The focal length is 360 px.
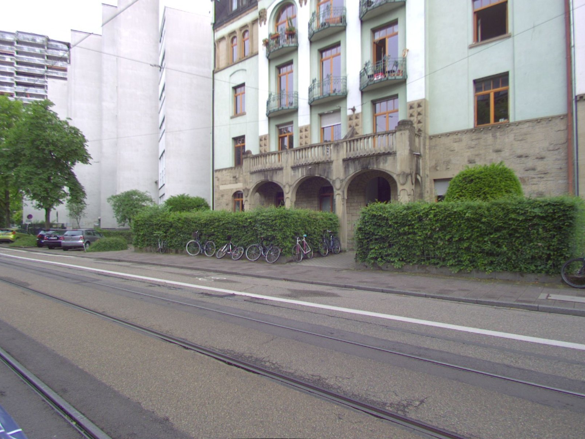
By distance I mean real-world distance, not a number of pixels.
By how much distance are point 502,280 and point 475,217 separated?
5.51ft

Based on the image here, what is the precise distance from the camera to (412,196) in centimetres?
1529

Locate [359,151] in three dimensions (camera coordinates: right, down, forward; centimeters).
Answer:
(298, -296, 1643)

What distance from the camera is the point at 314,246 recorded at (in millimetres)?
15294

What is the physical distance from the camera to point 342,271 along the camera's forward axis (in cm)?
1228

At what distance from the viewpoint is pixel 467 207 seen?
403 inches

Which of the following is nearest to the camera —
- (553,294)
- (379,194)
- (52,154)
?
(553,294)

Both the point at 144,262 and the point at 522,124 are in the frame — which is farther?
the point at 144,262

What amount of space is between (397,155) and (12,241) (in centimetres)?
3607

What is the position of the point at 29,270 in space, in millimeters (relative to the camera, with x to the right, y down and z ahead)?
(-9561, 1820, 12791)

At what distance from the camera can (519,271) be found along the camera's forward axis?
937cm

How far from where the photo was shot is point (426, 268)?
10.6 meters

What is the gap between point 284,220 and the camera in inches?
551

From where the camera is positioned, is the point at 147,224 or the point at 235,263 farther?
the point at 147,224

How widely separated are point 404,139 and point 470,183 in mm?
4722

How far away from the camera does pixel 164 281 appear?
1062 cm

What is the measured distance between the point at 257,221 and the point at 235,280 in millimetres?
4143

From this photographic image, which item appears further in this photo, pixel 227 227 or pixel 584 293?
pixel 227 227

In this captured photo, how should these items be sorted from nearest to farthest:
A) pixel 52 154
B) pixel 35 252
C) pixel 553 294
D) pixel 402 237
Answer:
1. pixel 553 294
2. pixel 402 237
3. pixel 35 252
4. pixel 52 154

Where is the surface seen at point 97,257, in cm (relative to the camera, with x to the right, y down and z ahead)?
(-1084, 206, 1980)

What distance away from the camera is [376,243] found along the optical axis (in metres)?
11.7

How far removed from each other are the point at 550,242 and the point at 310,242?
821 centimetres

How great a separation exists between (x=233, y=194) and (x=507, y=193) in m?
17.2
